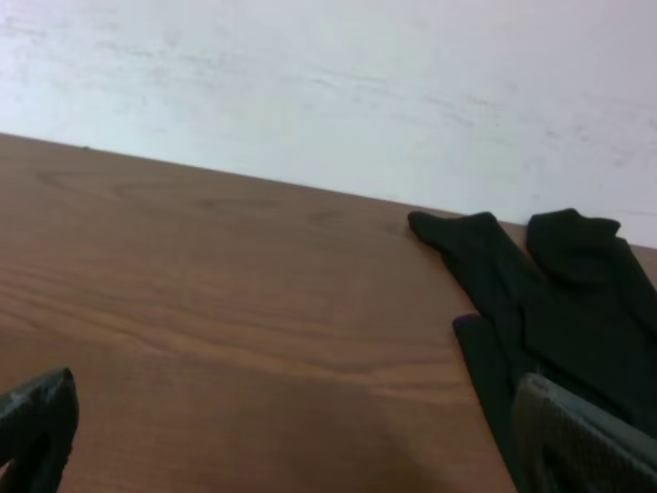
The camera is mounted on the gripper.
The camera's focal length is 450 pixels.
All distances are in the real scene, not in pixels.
Pixel (205, 266) and pixel (578, 385) sit about 31.7 cm from each other.
A string stretched from pixel (21, 396) to pixel (479, 112) would measure 57.2 cm.
The offset in depth of pixel (479, 112) relative to pixel (405, 322) is 15.8 cm.
Seen from the camera, pixel (175, 52) lies at a depth of 52.1 cm.
Looking at pixel (21, 396) and pixel (205, 266), the one further back is pixel (205, 266).
Pixel (403, 375) appears at a camera distance of 34.3 cm.
As far as I can tell, pixel (578, 385) is 33.6 cm from the camera.
The Euclidean distance from pixel (175, 52) to pixel (405, 322) measures 41.1 cm.
